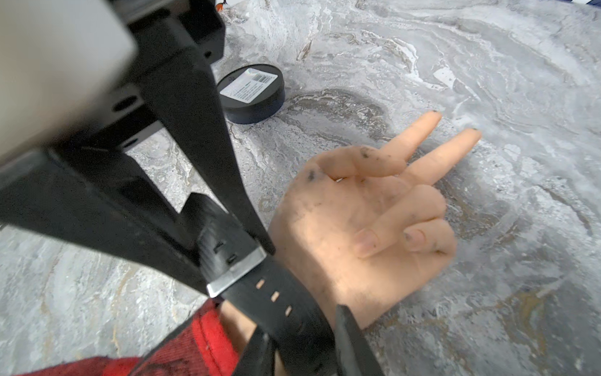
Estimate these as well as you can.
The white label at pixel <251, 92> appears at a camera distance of 0.262 m.
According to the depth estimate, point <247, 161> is 0.235 m from the camera.
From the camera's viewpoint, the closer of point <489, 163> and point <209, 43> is point <209, 43>.
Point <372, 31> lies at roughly 0.334 m from the camera.
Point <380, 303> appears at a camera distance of 0.111 m.
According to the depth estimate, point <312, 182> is 0.134 m from the camera.
